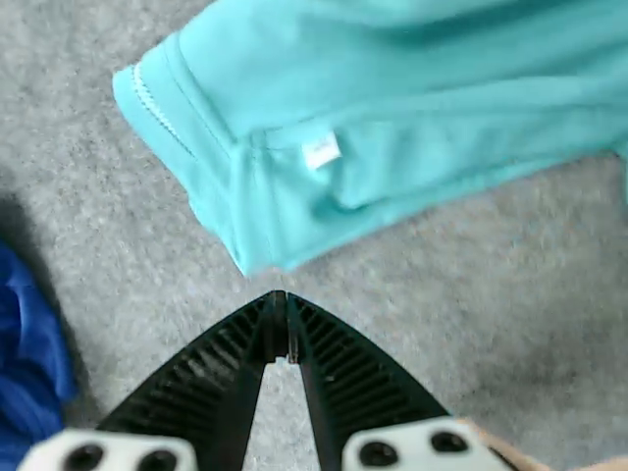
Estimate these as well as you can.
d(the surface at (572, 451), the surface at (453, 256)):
4.8 in
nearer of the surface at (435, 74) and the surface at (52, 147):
the surface at (435, 74)
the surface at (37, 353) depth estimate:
9.0 in
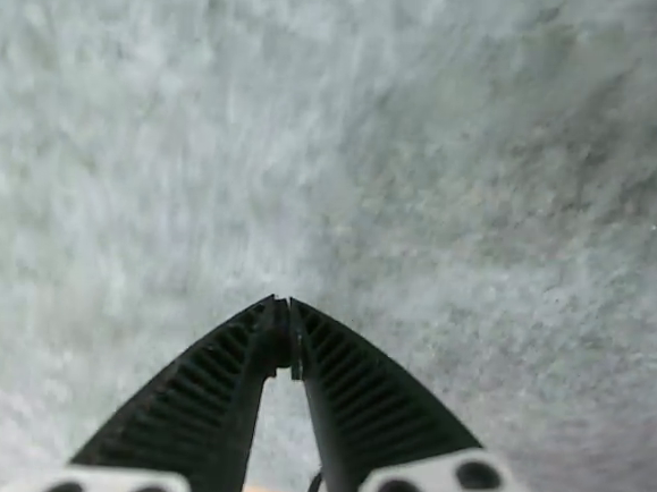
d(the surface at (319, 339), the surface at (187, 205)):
1.7 in
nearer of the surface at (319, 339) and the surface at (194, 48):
the surface at (194, 48)
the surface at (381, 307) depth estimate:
5.3 in
